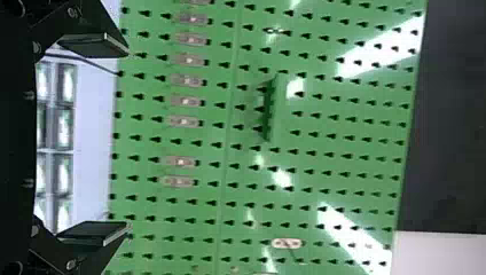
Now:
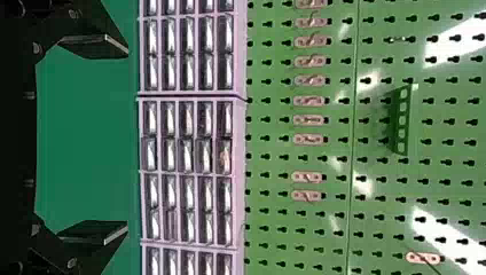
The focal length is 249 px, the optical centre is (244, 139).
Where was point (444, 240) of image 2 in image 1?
[305, 225]
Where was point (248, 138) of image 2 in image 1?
[117, 115]
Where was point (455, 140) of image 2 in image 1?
[320, 132]
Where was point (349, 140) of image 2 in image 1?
[224, 126]
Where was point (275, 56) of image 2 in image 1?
[153, 29]
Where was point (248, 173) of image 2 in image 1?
[114, 155]
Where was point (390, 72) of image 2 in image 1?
[267, 62]
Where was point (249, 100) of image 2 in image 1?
[120, 73]
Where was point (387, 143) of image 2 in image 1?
[261, 132]
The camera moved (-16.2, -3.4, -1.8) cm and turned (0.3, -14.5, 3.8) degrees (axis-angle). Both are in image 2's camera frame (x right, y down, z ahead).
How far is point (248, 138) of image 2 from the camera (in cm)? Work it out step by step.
Match in image 1: (117, 115)
Lens distortion: small
Corrected for the turn = (117, 115) rotated by (-0.3, 14.5, -3.8) degrees = (188, 124)
Parallax in x = 188 − 248 = -60 px
Pixels from centre = 188 − 244 = -56 px
Depth = (focal length × move right − pixels from centre × move ahead) ÷ parallax = (249 × (-16.2) − (-56) × (-1.8)) ÷ (-60) = (-4033.8 − 100.8) ÷ (-60) = -4134.6 ÷ (-60) = 68.9 cm
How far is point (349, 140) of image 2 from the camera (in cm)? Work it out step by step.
Match in image 1: (224, 126)
Lens distortion: small
Corrected for the turn = (224, 126) rotated by (-0.3, 14.5, -3.8) degrees = (287, 126)
Parallax in x = 287 − 349 = -62 px
Pixels from centre = 287 − 244 = 43 px
Depth = (focal length × move right − pixels from centre × move ahead) ÷ parallax = (249 × (-16.2) − 43 × (-1.8)) ÷ (-62) = (-4033.8 − (-77.4)) ÷ (-62) = -3956.4 ÷ (-62) = 63.8 cm
